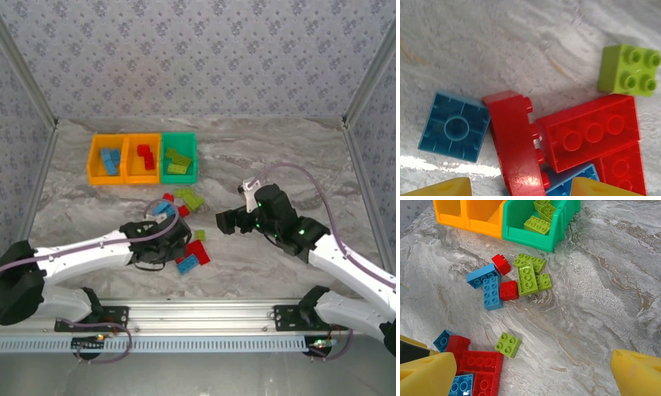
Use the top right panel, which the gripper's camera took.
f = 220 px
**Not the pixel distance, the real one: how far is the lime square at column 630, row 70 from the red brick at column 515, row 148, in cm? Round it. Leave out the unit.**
9

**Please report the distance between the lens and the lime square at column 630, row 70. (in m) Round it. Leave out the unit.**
0.14

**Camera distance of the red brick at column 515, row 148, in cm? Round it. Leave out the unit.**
12

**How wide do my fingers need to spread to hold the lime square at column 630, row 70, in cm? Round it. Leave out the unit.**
4

